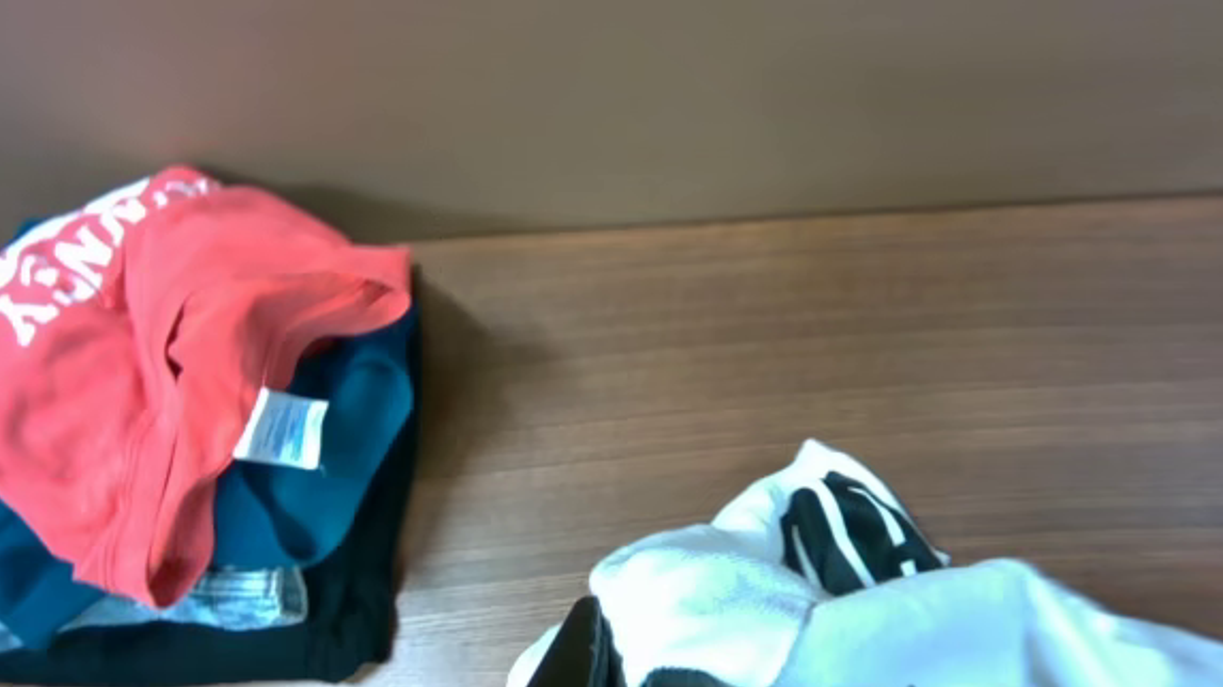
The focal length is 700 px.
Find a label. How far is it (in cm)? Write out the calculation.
Location: (282, 434)
Edge pixels: (275, 464), (285, 393)
Size in the image = sqrt((285 - 275)^2 + (464 - 393)^2) = 72 px
Physical size ≈ 3.5 cm
Depth = focal length * physical size / size in the image = 700 * 3.5 / 72 = 34.0 cm
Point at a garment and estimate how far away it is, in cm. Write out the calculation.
Location: (173, 289)
Edge pixels: (20, 514), (269, 194)
Size in the image = sqrt((269 - 20)^2 + (514 - 194)^2) = 405 px
Physical size ≈ 19.6 cm
Depth = focal length * physical size / size in the image = 700 * 19.6 / 405 = 33.9 cm
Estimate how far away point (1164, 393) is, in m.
0.43
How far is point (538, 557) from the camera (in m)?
0.42
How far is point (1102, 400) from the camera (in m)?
0.43
